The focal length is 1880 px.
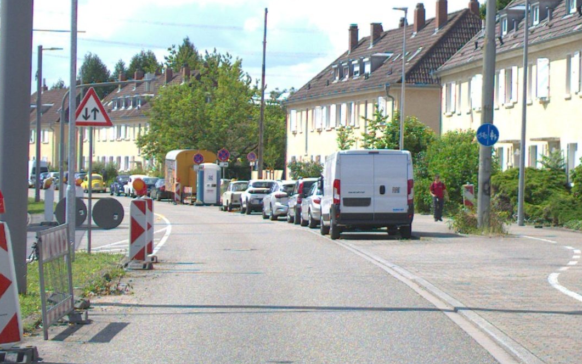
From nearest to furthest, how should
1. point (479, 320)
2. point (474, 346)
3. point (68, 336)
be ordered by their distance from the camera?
1. point (474, 346)
2. point (68, 336)
3. point (479, 320)

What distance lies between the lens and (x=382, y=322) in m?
20.0

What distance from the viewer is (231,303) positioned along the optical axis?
23.1 m

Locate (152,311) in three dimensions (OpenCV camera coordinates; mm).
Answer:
(-1630, 1511, 22067)

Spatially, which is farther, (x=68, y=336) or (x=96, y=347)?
(x=68, y=336)

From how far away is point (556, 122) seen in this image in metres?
65.7

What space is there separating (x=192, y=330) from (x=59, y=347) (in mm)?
2108

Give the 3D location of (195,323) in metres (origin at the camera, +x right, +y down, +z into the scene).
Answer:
(-1.03, 1.52, 20.38)

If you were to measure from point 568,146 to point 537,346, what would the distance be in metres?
48.0

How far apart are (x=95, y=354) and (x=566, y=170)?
151 ft

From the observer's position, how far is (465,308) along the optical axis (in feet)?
71.0

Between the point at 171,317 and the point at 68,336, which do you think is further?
the point at 171,317

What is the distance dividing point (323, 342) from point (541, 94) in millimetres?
51340

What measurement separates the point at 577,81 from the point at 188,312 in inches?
1679

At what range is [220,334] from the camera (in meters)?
18.7

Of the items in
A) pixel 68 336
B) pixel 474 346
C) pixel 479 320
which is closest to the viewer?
pixel 474 346

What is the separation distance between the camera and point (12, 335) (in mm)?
18083

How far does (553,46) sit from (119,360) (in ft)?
167

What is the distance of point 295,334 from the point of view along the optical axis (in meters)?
18.6

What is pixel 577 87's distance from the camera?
206ft

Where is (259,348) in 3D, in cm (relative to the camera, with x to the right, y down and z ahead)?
(-29, 149, 1693)

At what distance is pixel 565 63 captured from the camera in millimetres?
64540
